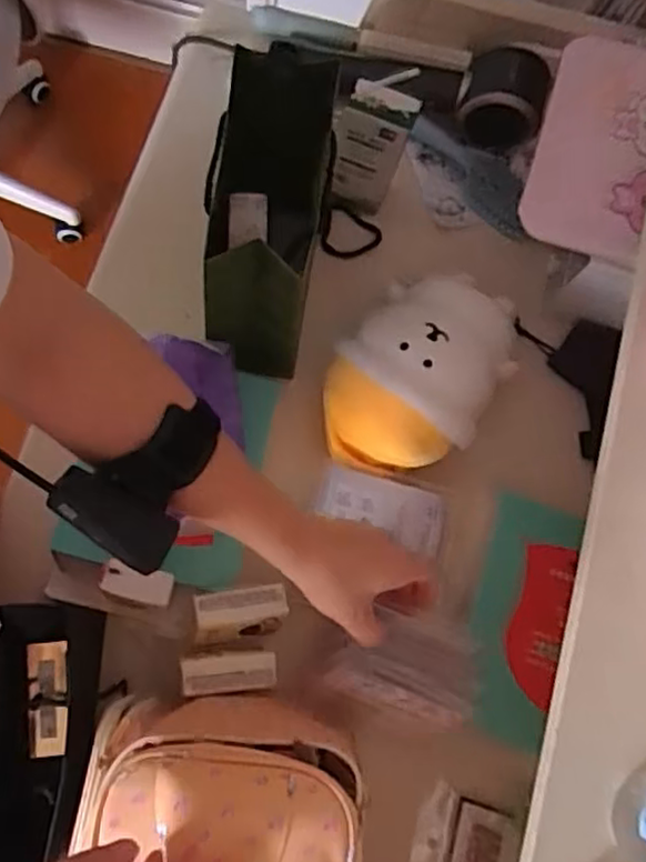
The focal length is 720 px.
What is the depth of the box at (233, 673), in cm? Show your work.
Opposite edges: (180, 676), (277, 667)
Actual span ≈ 7.5 cm
Apparent span = √((277 − 180)² + (676 − 667)²) = 97 px
Depth = focal length × actual span / apparent span = 720 × 7.5 / 97 = 55.7 cm
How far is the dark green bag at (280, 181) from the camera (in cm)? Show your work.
Opposite edges: (297, 51), (237, 368)
Actual span ≈ 25.9 cm
Apparent span = √((297 − 237)² + (368 − 51)²) = 323 px
Depth = focal length × actual span / apparent span = 720 × 25.9 / 323 = 57.7 cm
